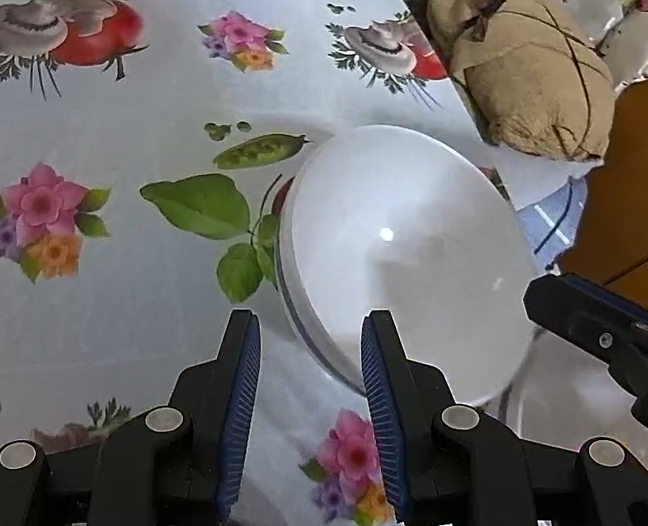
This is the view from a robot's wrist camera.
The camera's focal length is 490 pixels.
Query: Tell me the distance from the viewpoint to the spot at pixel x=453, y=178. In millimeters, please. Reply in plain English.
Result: In this image, the depth of the spot at pixel x=453, y=178 is roughly 199 mm.
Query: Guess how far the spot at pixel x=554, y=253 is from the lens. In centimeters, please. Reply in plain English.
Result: The z-distance from the camera to the spot at pixel x=554, y=253 is 65 cm.
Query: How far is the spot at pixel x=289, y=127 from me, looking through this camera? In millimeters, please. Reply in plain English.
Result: The camera is separated from the spot at pixel x=289, y=127 by 266 mm.
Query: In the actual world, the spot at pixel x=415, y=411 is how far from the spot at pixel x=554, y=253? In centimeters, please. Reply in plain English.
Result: A straight line from the spot at pixel x=415, y=411 to the spot at pixel x=554, y=253 would be 65 cm long.
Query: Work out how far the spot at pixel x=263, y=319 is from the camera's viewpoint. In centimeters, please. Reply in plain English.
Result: Seen from the camera, the spot at pixel x=263, y=319 lies at a depth of 22 cm.
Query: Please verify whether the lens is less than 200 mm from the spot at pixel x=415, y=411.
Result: Yes.
